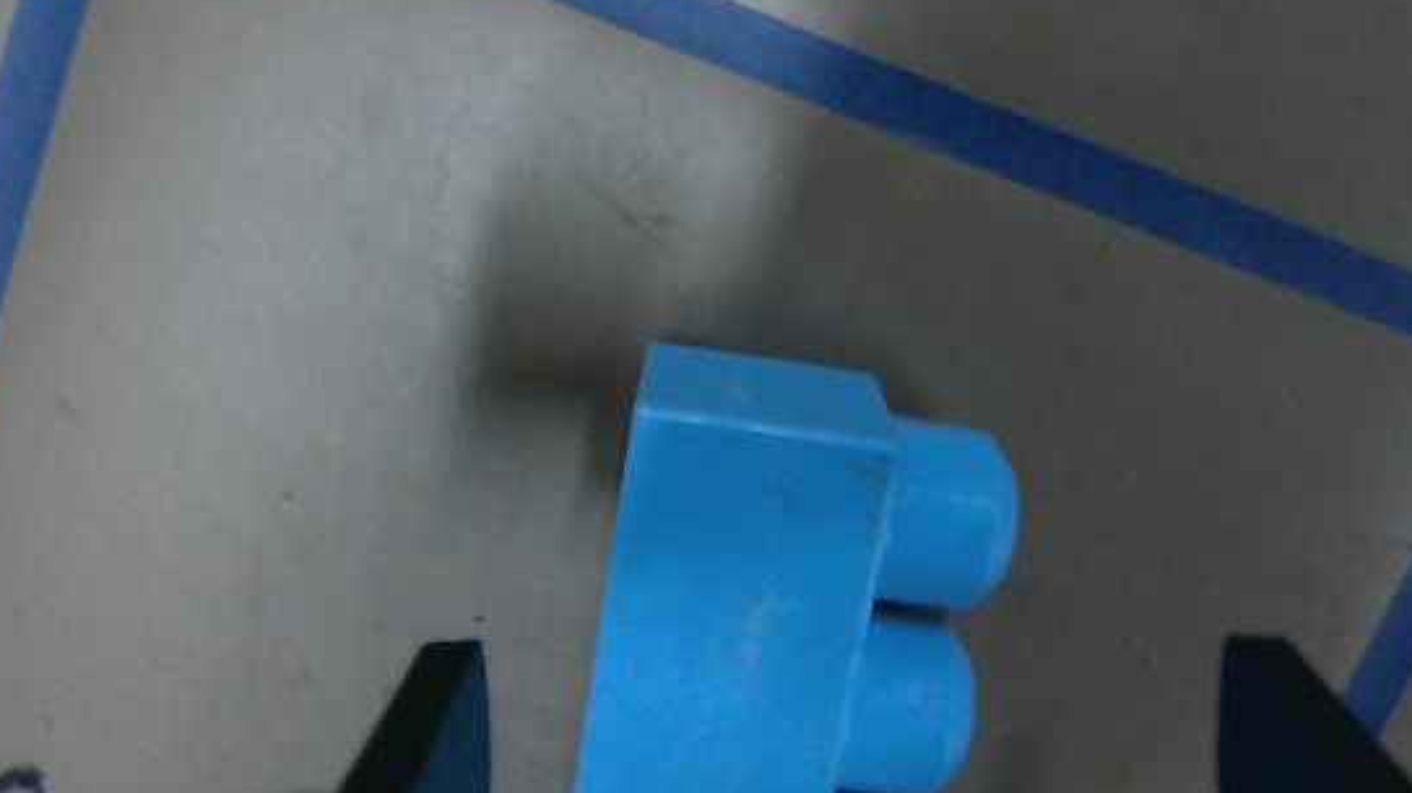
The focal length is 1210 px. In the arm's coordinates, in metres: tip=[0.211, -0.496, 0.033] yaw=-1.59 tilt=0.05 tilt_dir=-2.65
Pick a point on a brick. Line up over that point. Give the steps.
Brick: at (763, 612)
Spot straight below the gripper: (855, 621)
Error right in the picture ~ -0.012 m
Error up in the picture ~ 0.002 m
Picture right, in the arm's axes = (cos(yaw), sin(yaw)) = (cos(-1.59), sin(-1.59)) = (-0.019, -1.000)
Picture up, in the arm's axes = (-sin(yaw), cos(yaw)) = (1.000, -0.019)
Move = error right * picture right + error up * picture up = -0.012 * (-0.019, -1.000) + 0.002 * (1.000, -0.019) = (0.002, 0.012) m
Goal = tip + move = (0.211, -0.496) + (0.002, 0.012) = (0.213, -0.484) m
Distance to move = sqrt(0.002**2 + 0.012**2) = 0.012 m
Lined up before the move (within 0.02 m)? 0.012 < 0.02, so yes
